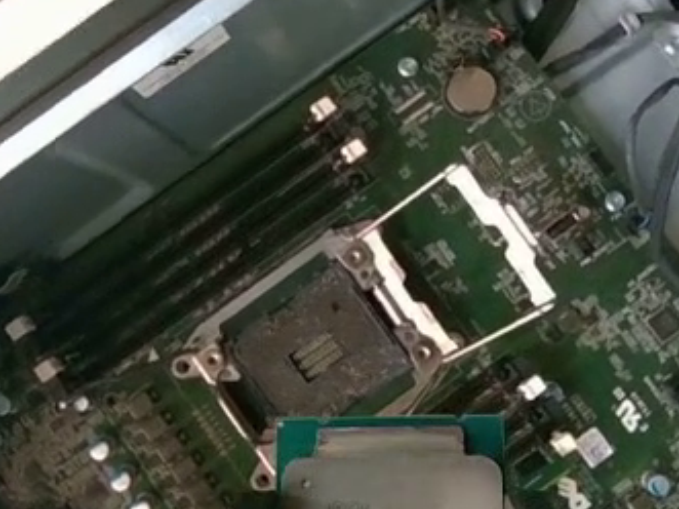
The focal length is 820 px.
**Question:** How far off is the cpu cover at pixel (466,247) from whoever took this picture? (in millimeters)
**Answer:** The camera sees the cpu cover at pixel (466,247) at a depth of 332 millimeters.

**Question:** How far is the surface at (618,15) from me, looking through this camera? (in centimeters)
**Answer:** Measured from the camera, the surface at (618,15) is 34.9 centimeters away.

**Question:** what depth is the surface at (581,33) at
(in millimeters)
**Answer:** In camera coordinates, the surface at (581,33) has a depth of 349 millimeters.

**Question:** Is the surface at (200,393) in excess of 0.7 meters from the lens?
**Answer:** No

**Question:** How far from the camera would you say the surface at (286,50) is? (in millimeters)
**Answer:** From the lens, the surface at (286,50) is about 281 millimeters away.

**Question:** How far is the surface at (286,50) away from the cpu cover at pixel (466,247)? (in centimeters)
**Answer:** The surface at (286,50) and the cpu cover at pixel (466,247) sit about 11.0 centimeters from each other.

